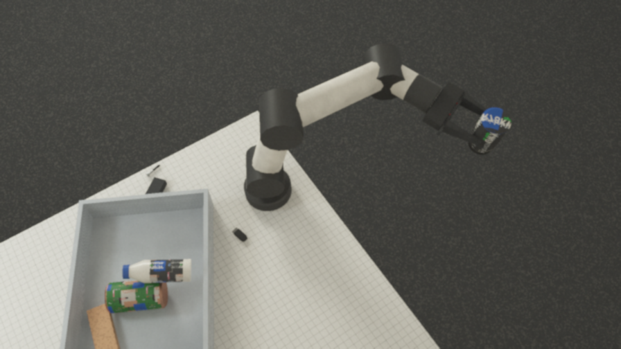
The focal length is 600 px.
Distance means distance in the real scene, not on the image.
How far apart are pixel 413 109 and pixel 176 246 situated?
1600mm

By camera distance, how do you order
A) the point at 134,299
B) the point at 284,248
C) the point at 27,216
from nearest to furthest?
the point at 134,299, the point at 284,248, the point at 27,216

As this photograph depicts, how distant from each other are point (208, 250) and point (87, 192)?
4.637ft

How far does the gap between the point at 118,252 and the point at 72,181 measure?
1.315 meters

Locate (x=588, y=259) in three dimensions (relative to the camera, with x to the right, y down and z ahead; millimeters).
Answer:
(1071, 327, 2310)

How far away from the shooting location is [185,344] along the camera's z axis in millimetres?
1281

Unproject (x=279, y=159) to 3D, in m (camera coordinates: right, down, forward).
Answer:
(-0.067, -0.033, 1.309)

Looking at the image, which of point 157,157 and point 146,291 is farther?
point 157,157

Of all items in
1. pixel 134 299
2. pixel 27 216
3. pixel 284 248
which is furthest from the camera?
pixel 27 216

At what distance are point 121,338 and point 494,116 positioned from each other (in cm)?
92.9

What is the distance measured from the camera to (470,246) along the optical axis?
7.727 ft

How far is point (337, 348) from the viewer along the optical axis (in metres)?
1.269

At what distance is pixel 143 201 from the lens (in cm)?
140.6

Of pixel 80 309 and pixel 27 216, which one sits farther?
pixel 27 216

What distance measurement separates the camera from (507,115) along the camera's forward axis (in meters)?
1.274

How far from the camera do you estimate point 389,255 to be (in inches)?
92.30

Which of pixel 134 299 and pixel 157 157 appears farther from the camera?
pixel 157 157

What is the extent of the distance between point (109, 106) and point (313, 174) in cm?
102.8

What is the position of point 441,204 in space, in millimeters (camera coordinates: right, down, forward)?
(535, 123, 2458)

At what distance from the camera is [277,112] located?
46.98 inches

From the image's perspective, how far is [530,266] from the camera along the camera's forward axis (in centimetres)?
230.1

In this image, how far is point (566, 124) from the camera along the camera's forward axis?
2651mm

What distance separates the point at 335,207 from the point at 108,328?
4.307ft
